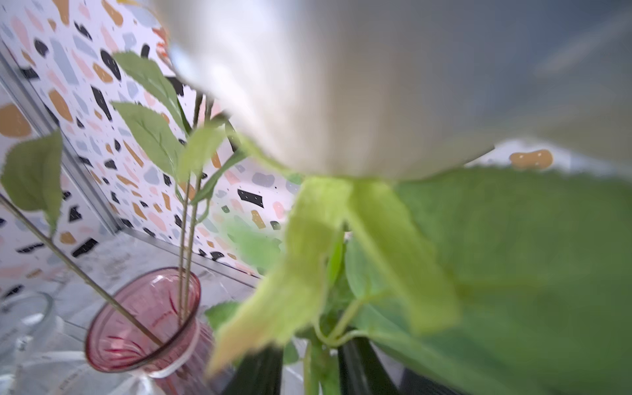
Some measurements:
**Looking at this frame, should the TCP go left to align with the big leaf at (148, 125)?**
yes

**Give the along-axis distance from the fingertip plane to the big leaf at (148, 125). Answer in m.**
0.169

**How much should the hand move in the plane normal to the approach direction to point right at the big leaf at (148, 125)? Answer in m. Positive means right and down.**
(-0.169, -0.047)

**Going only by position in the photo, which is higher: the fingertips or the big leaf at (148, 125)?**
the big leaf at (148, 125)

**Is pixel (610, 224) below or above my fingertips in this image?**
above

